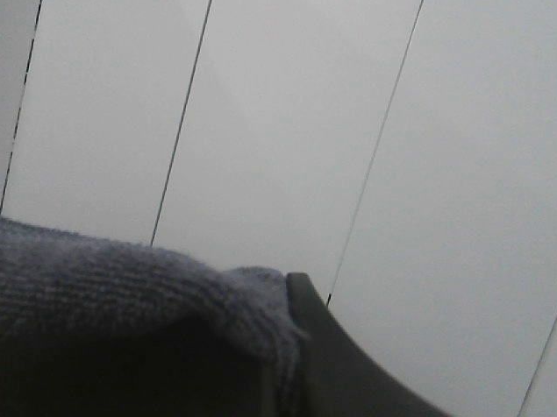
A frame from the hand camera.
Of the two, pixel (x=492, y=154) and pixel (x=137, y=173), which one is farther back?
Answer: Pixel (x=137, y=173)
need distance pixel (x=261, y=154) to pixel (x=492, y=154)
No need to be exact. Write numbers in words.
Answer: Forty centimetres
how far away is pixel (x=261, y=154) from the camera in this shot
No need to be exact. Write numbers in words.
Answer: Eighty-one centimetres
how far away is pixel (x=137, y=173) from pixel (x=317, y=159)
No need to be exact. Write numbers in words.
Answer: Thirty-six centimetres
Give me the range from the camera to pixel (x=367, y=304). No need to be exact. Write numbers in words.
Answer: Eighty-three centimetres
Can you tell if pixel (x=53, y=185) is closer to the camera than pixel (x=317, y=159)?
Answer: No
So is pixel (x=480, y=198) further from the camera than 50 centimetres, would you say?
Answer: Yes
